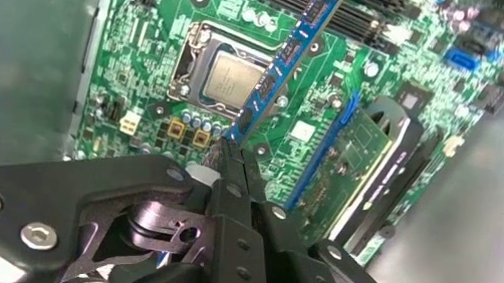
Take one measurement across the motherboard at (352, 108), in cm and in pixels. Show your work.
Actual size ≈ 26.7 cm
Endpoints: (81, 108), (500, 108)
Size in pixels = 500 − 81 = 419 px
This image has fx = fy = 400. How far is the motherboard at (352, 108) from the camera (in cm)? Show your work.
Distance from the camera = focal length × actual size ÷ size in pixels = 400 × 26.7 ÷ 419 = 25.5 cm
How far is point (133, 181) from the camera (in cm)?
10.3
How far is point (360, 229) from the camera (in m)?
0.295
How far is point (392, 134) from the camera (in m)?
0.200
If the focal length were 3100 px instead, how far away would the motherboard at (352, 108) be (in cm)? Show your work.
Distance from the camera = focal length × actual size ÷ size in pixels = 3100 × 26.7 ÷ 419 = 197.5 cm
